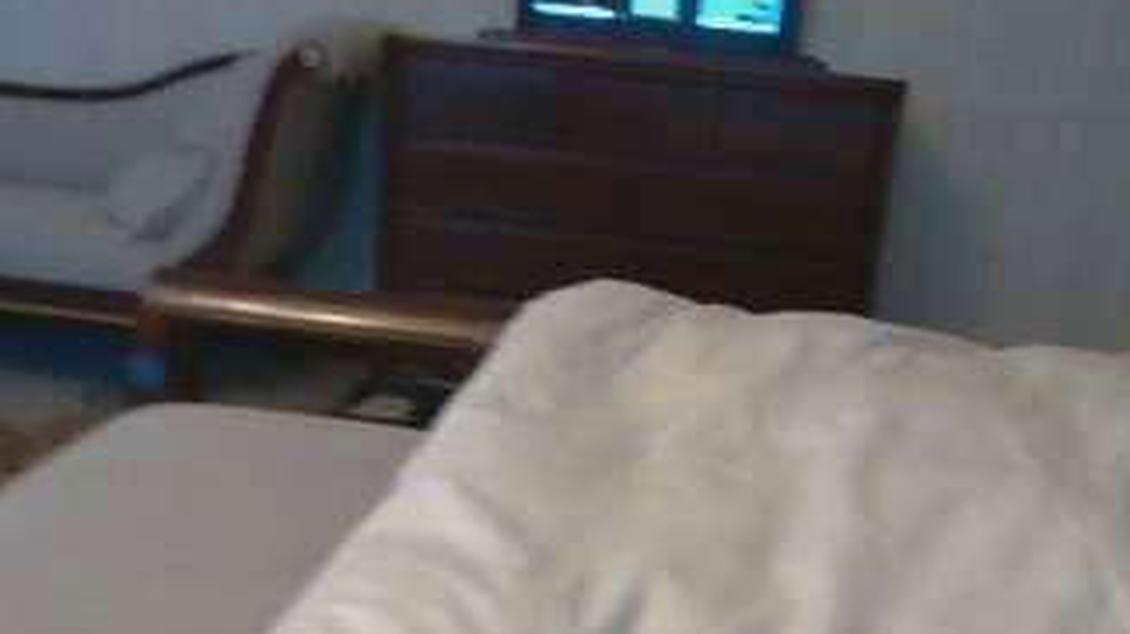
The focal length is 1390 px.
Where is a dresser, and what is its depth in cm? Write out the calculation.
Location: (544, 159)
Edge pixels: (390, 163), (886, 183)
Size in pixels = sqrt((886 - 390)**2 + (183 - 163)**2) = 496 px
True size ~ 110.3 cm
Depth = focal length * true size / size in pixels = 1390 * 110.3 / 496 = 309.1 cm
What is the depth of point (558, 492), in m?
0.921
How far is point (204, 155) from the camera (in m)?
3.019
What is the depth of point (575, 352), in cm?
135.4
